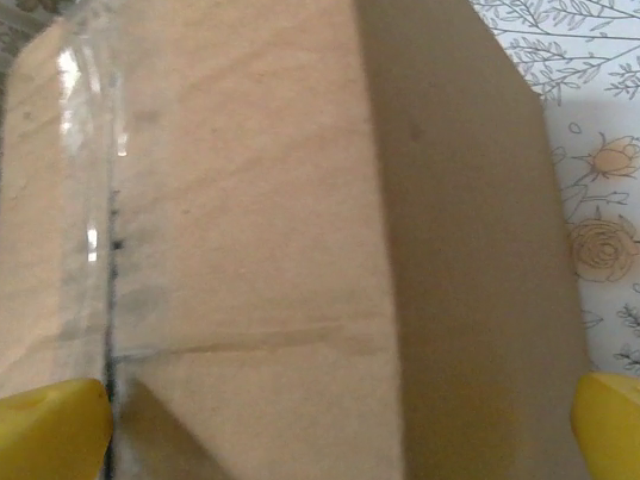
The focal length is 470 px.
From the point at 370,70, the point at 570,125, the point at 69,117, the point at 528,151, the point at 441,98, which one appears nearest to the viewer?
the point at 370,70

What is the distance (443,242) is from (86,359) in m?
0.081

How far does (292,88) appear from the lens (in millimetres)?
76

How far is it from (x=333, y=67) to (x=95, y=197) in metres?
0.067

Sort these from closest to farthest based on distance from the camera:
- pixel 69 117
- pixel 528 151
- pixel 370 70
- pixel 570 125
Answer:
pixel 370 70 → pixel 69 117 → pixel 528 151 → pixel 570 125

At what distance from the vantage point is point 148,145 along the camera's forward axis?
0.321 feet

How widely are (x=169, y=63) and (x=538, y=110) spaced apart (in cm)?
16.2

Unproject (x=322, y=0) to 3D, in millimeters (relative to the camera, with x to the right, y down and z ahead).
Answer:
(0, -39, 74)

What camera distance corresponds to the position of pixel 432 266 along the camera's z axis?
7.5 centimetres

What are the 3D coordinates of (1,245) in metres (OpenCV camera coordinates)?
(-0.092, 0.002, 0.136)

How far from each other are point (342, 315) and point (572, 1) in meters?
0.213

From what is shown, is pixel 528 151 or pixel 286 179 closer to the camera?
pixel 286 179

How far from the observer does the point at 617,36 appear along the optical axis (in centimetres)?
19.1

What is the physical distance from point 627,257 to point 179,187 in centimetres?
17.8

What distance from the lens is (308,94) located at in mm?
74

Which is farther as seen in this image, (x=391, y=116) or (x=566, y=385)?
(x=566, y=385)

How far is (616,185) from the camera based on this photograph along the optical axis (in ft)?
0.614

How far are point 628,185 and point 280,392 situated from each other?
0.180m

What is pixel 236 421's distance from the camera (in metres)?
0.077

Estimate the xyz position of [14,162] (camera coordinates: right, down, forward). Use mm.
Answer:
(-88, -23, 136)

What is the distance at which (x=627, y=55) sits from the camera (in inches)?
7.41

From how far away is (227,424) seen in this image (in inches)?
3.06
